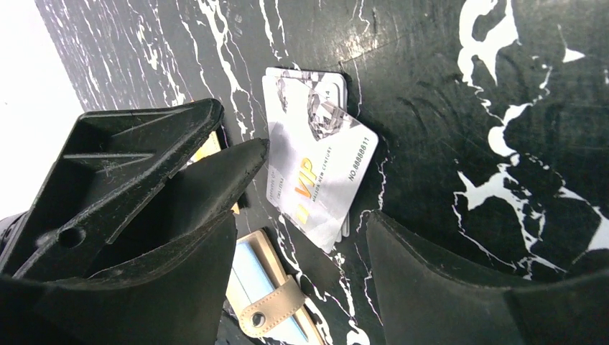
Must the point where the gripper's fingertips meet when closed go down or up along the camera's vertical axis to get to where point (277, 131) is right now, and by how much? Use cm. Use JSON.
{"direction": "up", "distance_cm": 4.4}

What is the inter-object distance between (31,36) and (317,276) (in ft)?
2.736

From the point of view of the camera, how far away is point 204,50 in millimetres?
214

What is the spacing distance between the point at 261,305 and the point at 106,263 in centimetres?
10.2

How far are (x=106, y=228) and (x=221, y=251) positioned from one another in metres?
0.053

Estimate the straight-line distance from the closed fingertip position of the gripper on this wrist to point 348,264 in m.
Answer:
0.053

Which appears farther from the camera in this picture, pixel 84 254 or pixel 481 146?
pixel 84 254

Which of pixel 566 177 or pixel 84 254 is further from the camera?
pixel 84 254

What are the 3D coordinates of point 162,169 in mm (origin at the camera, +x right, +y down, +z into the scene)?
(-60, -3, 131)

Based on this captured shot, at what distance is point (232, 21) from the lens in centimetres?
17.8

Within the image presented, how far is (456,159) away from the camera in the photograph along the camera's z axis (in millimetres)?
111

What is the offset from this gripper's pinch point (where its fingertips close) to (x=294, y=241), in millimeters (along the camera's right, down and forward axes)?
(-6, 26, 67)

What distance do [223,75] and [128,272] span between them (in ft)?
0.527

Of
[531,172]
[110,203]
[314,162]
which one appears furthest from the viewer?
[314,162]

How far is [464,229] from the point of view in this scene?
11.8 cm

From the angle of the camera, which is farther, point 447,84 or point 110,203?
point 110,203

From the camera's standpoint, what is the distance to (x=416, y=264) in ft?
0.277

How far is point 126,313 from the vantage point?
5.9 cm

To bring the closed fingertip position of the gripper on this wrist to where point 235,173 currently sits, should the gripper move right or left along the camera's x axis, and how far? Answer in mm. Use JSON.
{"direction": "left", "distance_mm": 34}

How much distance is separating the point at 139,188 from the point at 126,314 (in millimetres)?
82

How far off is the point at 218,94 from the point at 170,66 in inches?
3.12

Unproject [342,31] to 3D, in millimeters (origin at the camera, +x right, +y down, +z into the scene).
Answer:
(15, -59, 127)

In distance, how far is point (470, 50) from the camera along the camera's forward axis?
3.74 inches

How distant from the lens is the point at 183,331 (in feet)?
0.278

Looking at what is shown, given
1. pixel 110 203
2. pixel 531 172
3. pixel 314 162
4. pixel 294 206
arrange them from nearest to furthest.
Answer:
pixel 531 172 → pixel 110 203 → pixel 314 162 → pixel 294 206

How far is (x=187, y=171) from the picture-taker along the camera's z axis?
0.187 m

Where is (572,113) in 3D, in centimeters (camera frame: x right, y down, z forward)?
(7.2, -1.7, 8.3)
